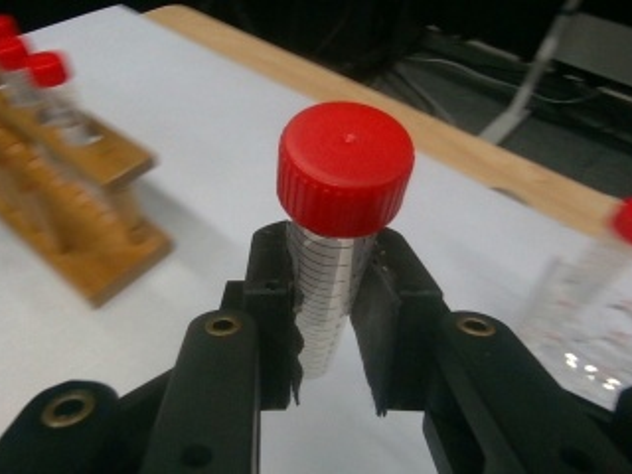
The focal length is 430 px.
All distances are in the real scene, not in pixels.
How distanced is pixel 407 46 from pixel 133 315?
1.834 metres

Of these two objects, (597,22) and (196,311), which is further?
(597,22)

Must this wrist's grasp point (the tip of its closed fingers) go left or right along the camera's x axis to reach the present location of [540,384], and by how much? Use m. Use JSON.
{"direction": "right", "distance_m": 0.030}

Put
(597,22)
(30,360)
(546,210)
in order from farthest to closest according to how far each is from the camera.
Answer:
(597,22) → (546,210) → (30,360)

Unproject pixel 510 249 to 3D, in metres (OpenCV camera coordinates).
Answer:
(0.148, 0.010, 0.342)

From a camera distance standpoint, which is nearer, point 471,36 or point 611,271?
point 611,271

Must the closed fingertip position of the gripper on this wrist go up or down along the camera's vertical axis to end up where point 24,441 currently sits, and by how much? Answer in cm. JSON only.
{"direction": "down", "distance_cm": 1.8}

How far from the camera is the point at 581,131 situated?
1.656 metres

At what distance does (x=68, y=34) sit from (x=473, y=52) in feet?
6.202

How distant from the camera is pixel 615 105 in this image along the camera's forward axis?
1.790 meters

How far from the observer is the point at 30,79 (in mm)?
209

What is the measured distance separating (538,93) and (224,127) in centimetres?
172.9

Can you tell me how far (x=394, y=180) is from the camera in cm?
6.1

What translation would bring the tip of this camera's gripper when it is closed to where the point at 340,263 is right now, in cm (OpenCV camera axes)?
(0.5, -0.2, -3.5)

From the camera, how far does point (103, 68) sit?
17.94 inches

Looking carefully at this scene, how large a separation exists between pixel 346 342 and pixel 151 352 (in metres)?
0.119

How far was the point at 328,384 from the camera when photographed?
9.89 inches

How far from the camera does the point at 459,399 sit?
0.207 feet

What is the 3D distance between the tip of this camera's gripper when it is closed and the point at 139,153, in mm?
169

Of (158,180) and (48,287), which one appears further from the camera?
(158,180)

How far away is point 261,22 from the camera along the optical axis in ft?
5.041

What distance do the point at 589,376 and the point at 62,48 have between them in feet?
1.883

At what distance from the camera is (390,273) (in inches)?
3.19

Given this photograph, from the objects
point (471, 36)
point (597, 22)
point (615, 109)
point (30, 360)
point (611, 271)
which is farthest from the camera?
point (471, 36)

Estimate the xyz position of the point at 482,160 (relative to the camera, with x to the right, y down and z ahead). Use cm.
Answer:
(16.8, -7.7, 44.9)

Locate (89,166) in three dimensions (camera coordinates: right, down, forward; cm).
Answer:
(-12.4, -3.9, 22.6)

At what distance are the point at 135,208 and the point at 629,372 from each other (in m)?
0.275
